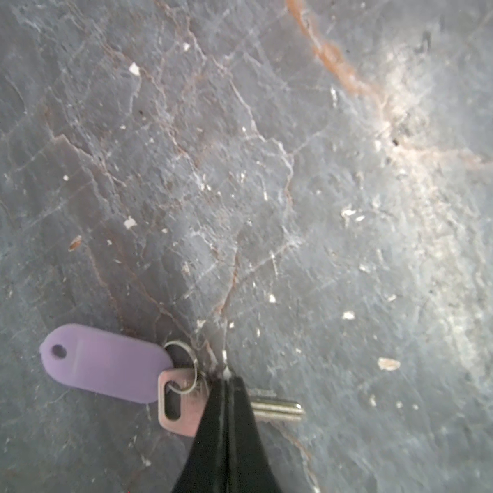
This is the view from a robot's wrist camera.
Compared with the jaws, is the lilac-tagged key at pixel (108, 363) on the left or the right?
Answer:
Left
